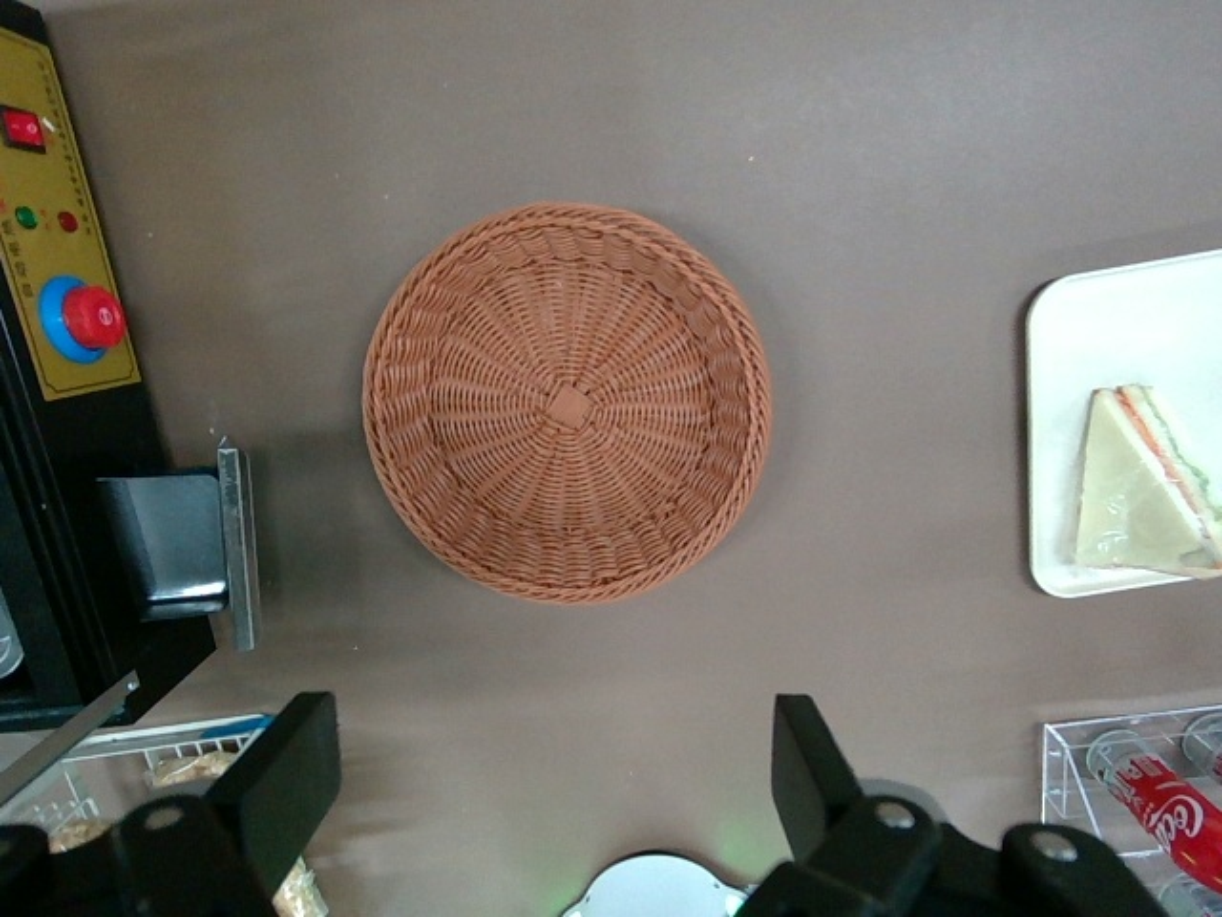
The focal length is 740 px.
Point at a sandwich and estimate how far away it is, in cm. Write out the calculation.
Location: (1142, 490)
Endpoints: (1147, 570), (1154, 394)
Size in pixels = sqrt((1154 - 1147)**2 + (570 - 394)**2) = 176 px
Real size ~ 13.8 cm
Depth = focal length * real size / size in pixels = 740 * 13.8 / 176 = 58.0 cm
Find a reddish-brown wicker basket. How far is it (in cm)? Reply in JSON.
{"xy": [566, 400], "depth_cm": 56.9}
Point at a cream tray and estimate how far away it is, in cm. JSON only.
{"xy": [1089, 346], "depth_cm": 56.2}
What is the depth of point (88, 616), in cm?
49.3
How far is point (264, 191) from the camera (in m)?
0.544
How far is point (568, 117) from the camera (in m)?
0.526
